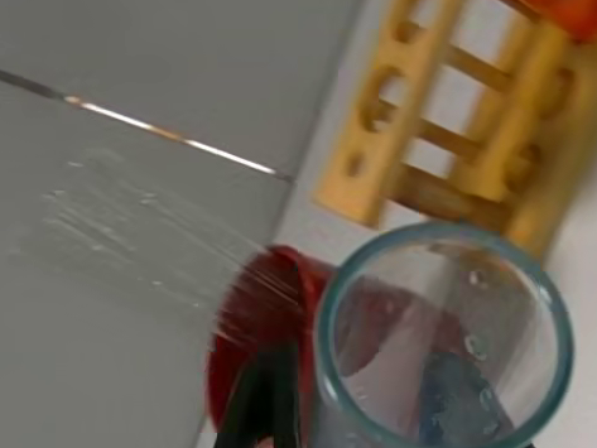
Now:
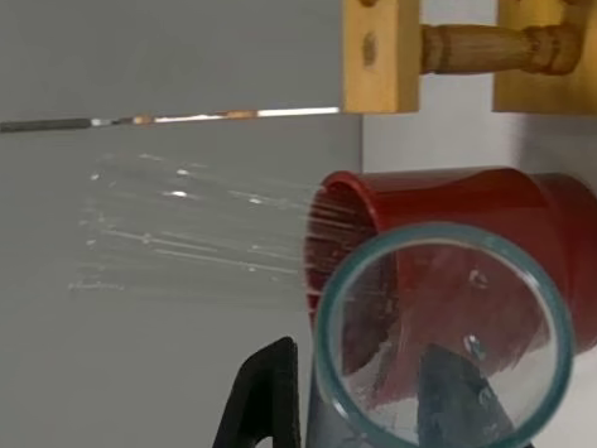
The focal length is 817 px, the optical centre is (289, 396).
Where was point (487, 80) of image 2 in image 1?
[420, 213]
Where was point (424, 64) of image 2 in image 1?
[394, 193]
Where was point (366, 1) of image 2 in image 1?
[368, 126]
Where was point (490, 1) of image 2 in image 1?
[446, 157]
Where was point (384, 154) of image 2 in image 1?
[305, 231]
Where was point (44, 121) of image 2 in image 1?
[14, 77]
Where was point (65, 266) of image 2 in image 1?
out of view
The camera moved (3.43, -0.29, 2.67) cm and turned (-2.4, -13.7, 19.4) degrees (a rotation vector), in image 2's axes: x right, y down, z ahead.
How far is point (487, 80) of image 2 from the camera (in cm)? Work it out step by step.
Same point in image 1: (420, 213)
Lens distortion: small
Without the rotation = (420, 213) rotated by (2.4, 13.7, -19.4) degrees = (549, 95)
Parallax in x = 549 − 487 = 62 px
Pixels from centre = 549 − 289 = 260 px
Depth = (focal length × move right − pixels from centre × move ahead) ÷ parallax = (817 × 3.43 − 260 × 2.67) ÷ 62 = (2802.31 − 694.2) ÷ 62 = 2108.11 ÷ 62 = 34.0 cm
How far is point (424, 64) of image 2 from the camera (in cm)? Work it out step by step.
Same point in image 1: (394, 193)
Lens distortion: small
Without the rotation = (394, 193) rotated by (2.4, 13.7, -19.4) degrees = (515, 86)
Parallax in x = 515 − 424 = 91 px
Pixels from centre = 515 − 289 = 226 px
Depth = (focal length × move right − pixels from centre × move ahead) ÷ parallax = (817 × 3.43 − 226 × 2.67) ÷ 91 = (2802.31 − 603.42) ÷ 91 = 2198.89 ÷ 91 = 24.2 cm
